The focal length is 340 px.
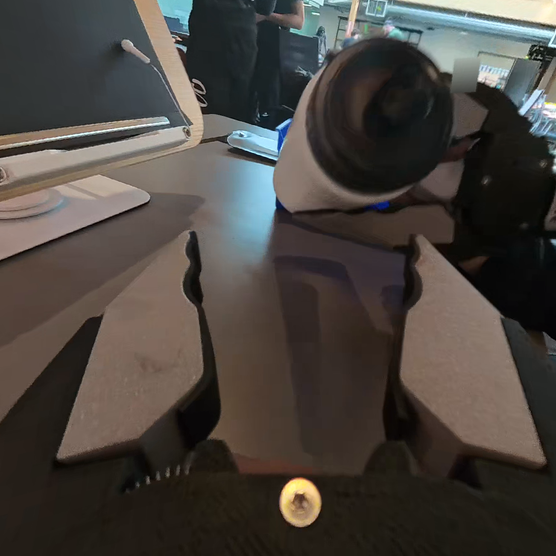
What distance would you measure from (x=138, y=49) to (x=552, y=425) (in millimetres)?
403

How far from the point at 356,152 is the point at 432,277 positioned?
2.71 inches

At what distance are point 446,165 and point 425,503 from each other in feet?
0.72

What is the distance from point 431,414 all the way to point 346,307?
243 mm

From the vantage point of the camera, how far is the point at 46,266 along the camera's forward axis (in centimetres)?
29.6

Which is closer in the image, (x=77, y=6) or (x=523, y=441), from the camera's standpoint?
(x=523, y=441)

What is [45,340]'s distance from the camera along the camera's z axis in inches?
9.26

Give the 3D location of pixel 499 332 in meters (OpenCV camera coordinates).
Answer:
(0.055, 0.013, 0.080)

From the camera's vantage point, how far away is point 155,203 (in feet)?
1.38

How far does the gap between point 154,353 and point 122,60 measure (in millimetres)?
345

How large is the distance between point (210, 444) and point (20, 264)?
0.30 m

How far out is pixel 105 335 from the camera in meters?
0.09

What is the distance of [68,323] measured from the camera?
250mm

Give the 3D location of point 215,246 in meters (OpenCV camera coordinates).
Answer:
(-0.061, -0.034, 0.360)

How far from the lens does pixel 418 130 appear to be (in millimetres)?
140

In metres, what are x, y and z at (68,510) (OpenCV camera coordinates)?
(-0.031, 0.035, 0.057)

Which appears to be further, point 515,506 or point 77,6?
point 77,6

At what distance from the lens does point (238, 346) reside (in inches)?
9.87

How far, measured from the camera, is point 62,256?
310 millimetres

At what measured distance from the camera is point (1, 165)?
0.21m
